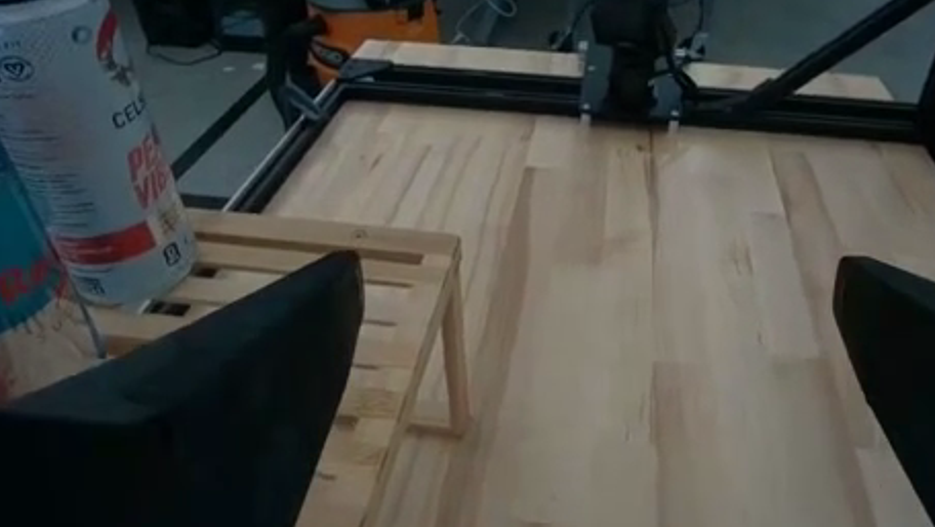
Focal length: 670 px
Measured at the fingertips, my distance to the can seen at (x=25, y=23) is 26.2 centimetres.
